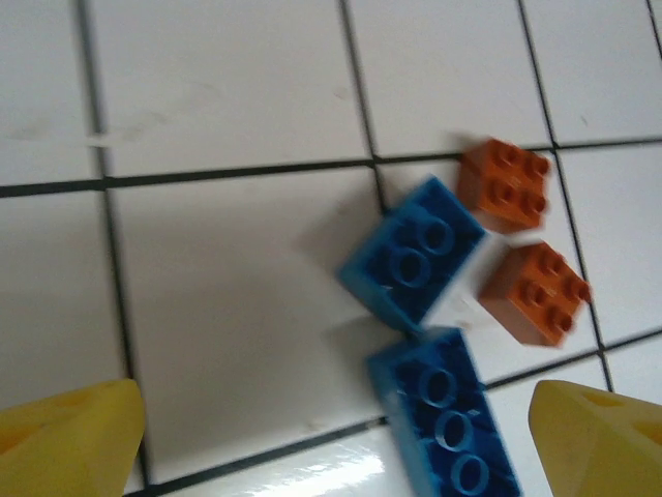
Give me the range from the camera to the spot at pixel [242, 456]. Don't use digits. One hundred thirty-seven millimetres
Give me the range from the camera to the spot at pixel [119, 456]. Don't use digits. Eighty-five millimetres
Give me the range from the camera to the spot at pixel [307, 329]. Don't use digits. One hundred fifty millimetres
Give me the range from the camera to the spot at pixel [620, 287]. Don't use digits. Two hundred two millimetres
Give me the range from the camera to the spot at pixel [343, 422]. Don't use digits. One hundred fifty millimetres
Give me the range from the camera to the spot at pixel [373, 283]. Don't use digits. One hundred thirty-nine millimetres
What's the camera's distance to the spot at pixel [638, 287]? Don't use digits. Two hundred six millimetres
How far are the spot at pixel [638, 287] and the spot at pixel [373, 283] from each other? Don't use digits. One hundred fifty-eight millimetres
